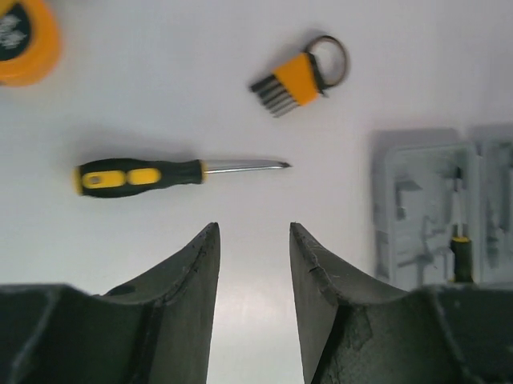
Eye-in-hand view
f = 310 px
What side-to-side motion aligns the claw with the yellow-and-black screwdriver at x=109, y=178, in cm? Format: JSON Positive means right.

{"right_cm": -8.9}

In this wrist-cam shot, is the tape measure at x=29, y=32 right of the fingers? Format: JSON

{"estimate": false}

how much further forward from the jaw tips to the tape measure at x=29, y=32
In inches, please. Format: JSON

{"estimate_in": 4.0}

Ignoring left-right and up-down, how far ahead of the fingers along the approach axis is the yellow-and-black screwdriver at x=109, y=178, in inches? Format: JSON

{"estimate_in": 1.9}

